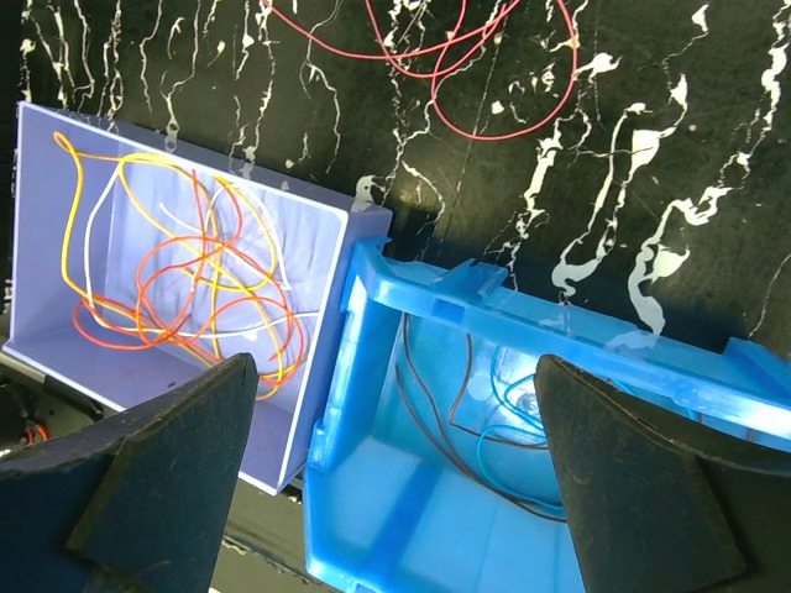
The periwinkle plastic bin at (319, 221) lies roughly 0.183 meters from the fingertips.
